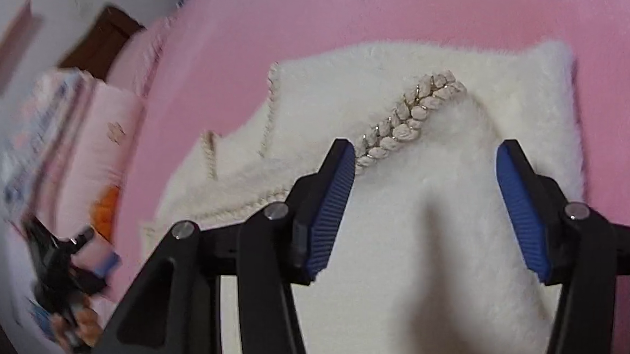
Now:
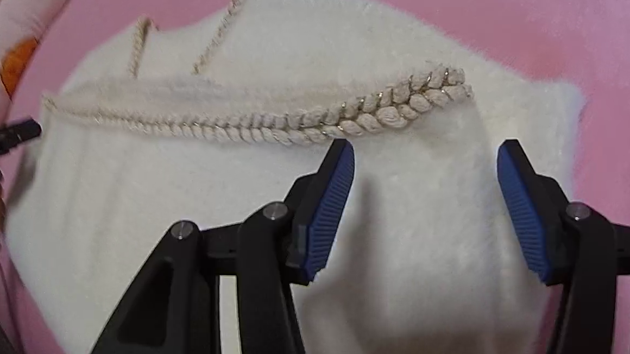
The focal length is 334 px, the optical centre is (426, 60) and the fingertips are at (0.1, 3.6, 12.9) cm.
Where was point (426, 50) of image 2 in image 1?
[430, 65]
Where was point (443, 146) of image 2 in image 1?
[452, 139]
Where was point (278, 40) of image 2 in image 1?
[314, 107]
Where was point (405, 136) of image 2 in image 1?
[422, 143]
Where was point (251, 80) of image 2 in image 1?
[303, 146]
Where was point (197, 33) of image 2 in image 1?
[253, 126]
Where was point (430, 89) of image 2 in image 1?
[422, 99]
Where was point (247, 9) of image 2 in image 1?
[283, 91]
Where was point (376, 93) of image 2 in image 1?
[386, 118]
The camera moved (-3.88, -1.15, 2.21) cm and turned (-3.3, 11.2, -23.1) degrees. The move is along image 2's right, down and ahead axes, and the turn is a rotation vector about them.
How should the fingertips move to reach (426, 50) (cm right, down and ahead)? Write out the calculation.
Match in image 1: (430, 65)
Lens distortion: small
Corrected for the turn = (430, 65) rotated by (3.3, -11.2, 23.1) degrees = (367, 34)
Disparity in x = 367 − 426 = -59 px
Pixels from centre = 367 − 426 = -59 px
Depth = (focal length × move right − pixels from centre × move ahead) / disparity = (334 × (-3.88) − (-59) × 2.21) / (-59) = (-1295.92 − (-130.39)) / (-59) = -1165.53 / (-59) = 19.8 cm
Right of the camera = (x − centre x) × depth / focal length = (426 − 426) × 19.8 / 334 = 0.0 cm
Down from the camera = (y − centre y) × depth / focal length = (50 − 60) × 19.8 / 334 = -0.6 cm
From the fingertips = (right, down, depth) − fingertips = (0.0, -0.6, 19.8) − (0.1, 3.6, 12.9) = (-0.1, -4.2, 6.9) cm
Would closing now pinch that exact spot? no
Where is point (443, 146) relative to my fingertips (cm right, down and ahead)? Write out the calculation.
Match in image 1: (452, 139)
Lens distortion: small
Corrected for the turn = (452, 139) rotated by (3.3, -11.2, 23.1) degrees = (359, 111)
Disparity in x = 359 − 443 = -84 px
Pixels from centre = 359 − 426 = -67 px
Depth = (focal length × move right − pixels from centre × move ahead) / disparity = (334 × (-3.88) − (-67) × 2.21) / (-84) = (-1295.92 − (-148.07)) / (-84) = -1147.85 / (-84) = 13.7 cm
Right of the camera = (x − centre x) × depth / focal length = (443 − 426) × 13.7 / 334 = 0.7 cm
Down from the camera = (y − centre y) × depth / focal length = (146 − 60) × 13.7 / 334 = 3.5 cm
From the fingertips = (right, down, depth) − fingertips = (0.7, 3.5, 13.7) − (0.1, 3.6, 12.9) = (0.6, -0.1, 0.8) cm
Would closing now pinch that exact spot? maybe
